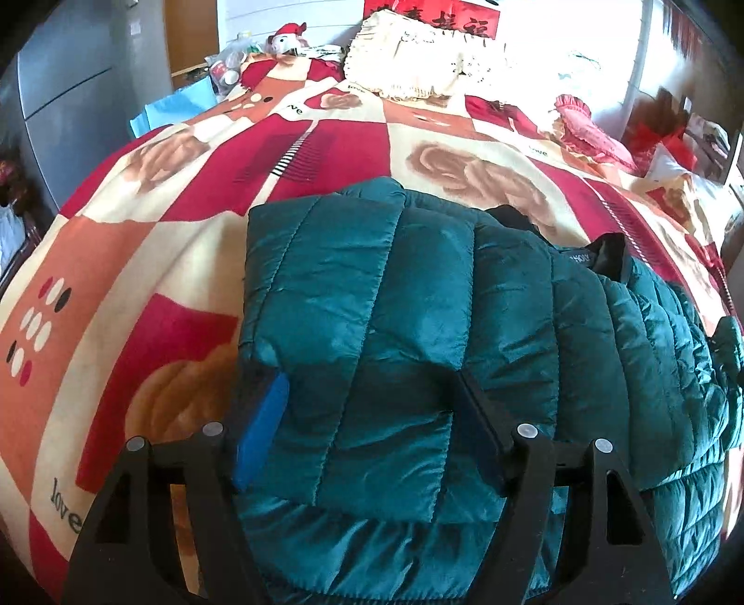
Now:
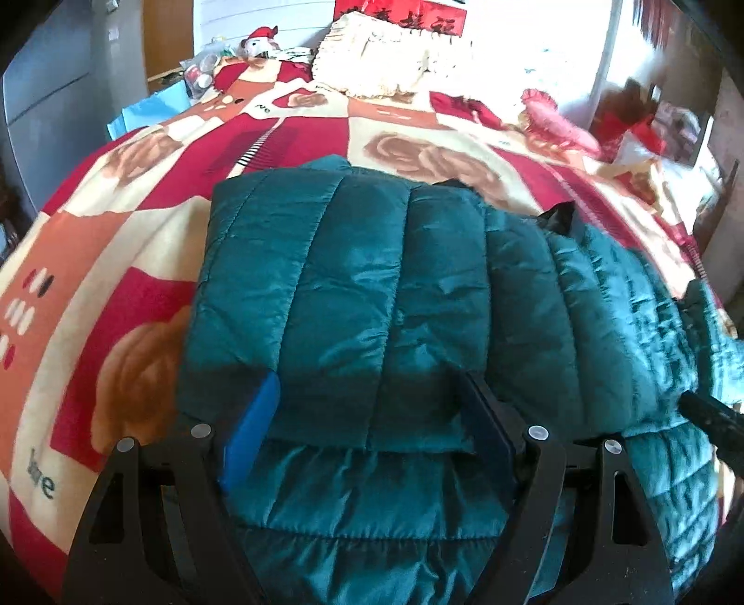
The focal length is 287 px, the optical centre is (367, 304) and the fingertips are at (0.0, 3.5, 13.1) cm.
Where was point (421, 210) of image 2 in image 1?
[488, 262]
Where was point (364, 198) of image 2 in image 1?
[429, 245]
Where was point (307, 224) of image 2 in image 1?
[368, 277]
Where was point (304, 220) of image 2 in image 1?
[365, 272]
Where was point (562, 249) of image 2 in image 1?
[618, 300]
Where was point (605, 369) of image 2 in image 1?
[654, 427]
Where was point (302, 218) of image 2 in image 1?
[362, 269]
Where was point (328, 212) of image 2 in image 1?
[390, 262]
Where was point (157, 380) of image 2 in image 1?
[193, 427]
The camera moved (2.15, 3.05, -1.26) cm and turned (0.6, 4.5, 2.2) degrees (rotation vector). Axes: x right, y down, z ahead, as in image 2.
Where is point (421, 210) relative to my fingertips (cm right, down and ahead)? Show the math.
Same point in image 1: (488, 262)
Lens distortion: small
Corrected for the turn = (488, 262) rotated by (-0.6, -4.5, -2.2) degrees = (461, 262)
Disparity in y = 262 − 210 = 52 px
Pixels from centre = 262 − 304 = -42 px
Depth = (focal length × move down − pixels from centre × move ahead) ÷ disparity = (287 × 3.05 − (-42) × (-1.26)) ÷ 52 = (875.35 − 52.92) ÷ 52 = 822.43 ÷ 52 = 15.8 cm
Right of the camera ≈ 3.1 cm
Down from the camera ≈ -5.4 cm
Offset = (right, down, depth) − fingertips = (3.1, -5.4, 15.8) − (0.0, 3.5, 13.1) = (3.1, -8.9, 2.7) cm
Between the fingers? no
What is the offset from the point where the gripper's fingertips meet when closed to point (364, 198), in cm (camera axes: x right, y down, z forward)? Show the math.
Same point in image 1: (429, 245)
Lens distortion: small
Corrected for the turn = (429, 245) rotated by (-0.6, -4.5, -2.2) degrees = (403, 247)
Disparity in y = 247 − 198 = 49 px
Pixels from centre = 247 − 304 = -57 px
Depth = (focal length × move down − pixels from centre × move ahead) ÷ disparity = (287 × 3.05 − (-57) × (-1.26)) ÷ 49 = (875.35 − 71.82) ÷ 49 = 803.53 ÷ 49 = 16.4 cm
Right of the camera ≈ -0.2 cm
Down from the camera ≈ -6.3 cm
Offset = (right, down, depth) − fingertips = (-0.2, -6.3, 16.4) − (0.0, 3.5, 13.1) = (-0.2, -9.8, 3.3) cm
Between the fingers? no
